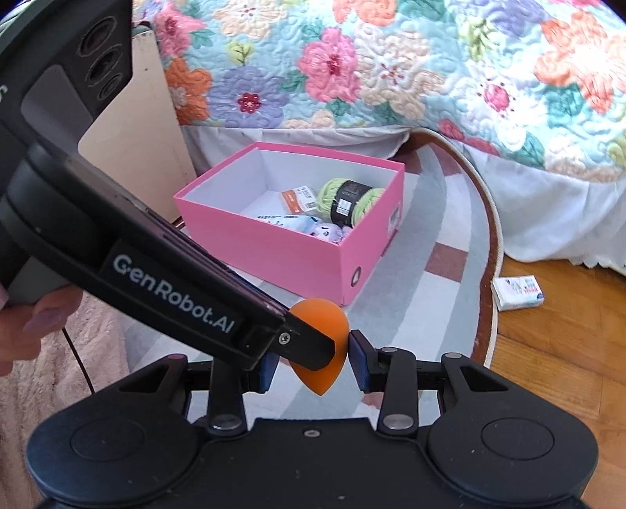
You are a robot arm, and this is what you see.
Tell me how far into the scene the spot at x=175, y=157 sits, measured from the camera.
19.8 inches

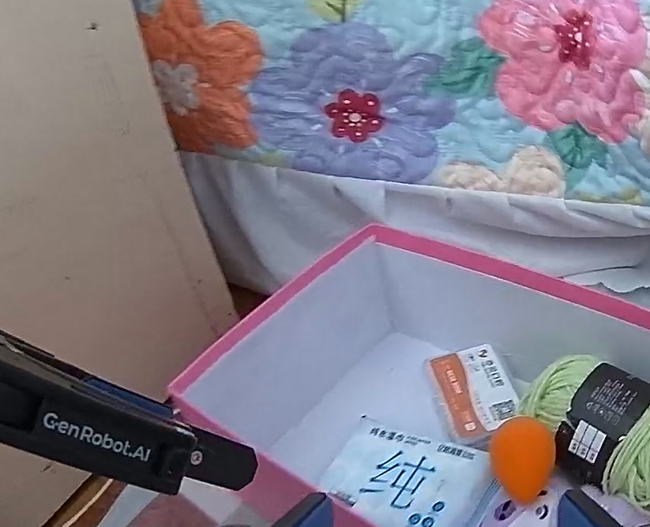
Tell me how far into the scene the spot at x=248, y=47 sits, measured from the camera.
18.0 inches

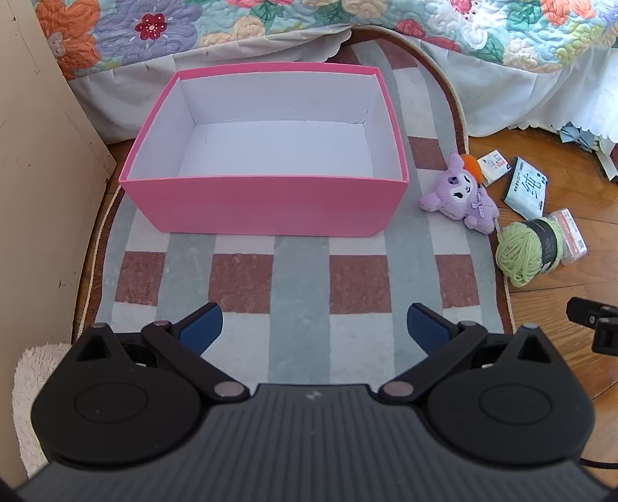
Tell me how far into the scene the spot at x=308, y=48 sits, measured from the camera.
16.3 inches

